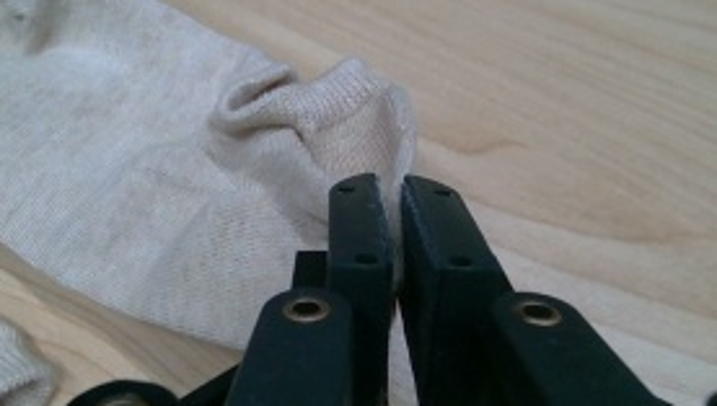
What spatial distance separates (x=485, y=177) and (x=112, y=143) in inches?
3.94

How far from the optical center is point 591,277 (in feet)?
0.458

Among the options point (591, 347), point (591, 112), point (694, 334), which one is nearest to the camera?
point (591, 347)

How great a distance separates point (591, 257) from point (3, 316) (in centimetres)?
14.3

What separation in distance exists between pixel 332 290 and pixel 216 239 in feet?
0.146

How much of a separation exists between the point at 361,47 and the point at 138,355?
0.117m

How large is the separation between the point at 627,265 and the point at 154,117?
5.09 inches

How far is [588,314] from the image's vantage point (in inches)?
5.27

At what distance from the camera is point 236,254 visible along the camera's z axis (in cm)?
10.7

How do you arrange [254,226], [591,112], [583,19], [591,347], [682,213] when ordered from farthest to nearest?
[583,19], [591,112], [682,213], [254,226], [591,347]

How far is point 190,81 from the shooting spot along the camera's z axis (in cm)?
16.0

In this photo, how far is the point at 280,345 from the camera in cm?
6.4

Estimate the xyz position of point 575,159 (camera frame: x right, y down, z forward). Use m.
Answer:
(0.062, -0.012, 0.161)

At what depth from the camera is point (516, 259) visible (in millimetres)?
142

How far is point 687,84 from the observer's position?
0.594 ft

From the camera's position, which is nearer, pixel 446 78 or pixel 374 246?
pixel 374 246

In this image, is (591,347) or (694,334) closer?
(591,347)

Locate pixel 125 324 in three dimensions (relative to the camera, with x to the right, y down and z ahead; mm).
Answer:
(-51, 27, 122)

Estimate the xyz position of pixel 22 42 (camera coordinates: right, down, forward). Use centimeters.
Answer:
(-9.7, -4.6, 15.8)

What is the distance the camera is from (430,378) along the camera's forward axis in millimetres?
78

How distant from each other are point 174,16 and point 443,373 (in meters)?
0.137

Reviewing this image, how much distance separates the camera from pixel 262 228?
11.0 cm

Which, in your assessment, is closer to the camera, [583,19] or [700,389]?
[700,389]
